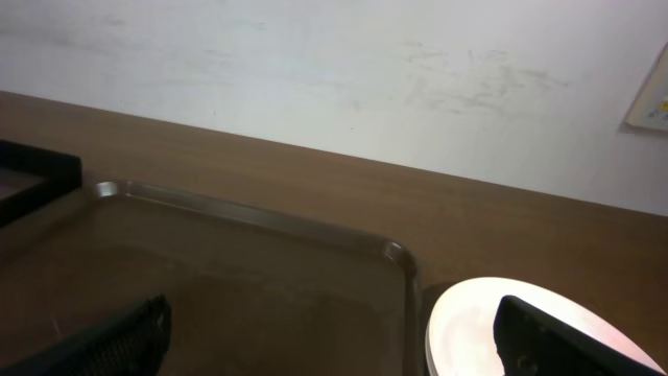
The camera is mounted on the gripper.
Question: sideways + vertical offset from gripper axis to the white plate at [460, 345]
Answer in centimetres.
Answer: right by 10.8 centimetres, down by 16.6 centimetres

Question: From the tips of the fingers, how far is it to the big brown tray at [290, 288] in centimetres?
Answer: 24.3 centimetres

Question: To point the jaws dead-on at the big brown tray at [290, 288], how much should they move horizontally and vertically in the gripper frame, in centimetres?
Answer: left by 4.0 centimetres, down by 15.3 centimetres

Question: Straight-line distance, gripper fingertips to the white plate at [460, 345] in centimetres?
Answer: 23.7 centimetres

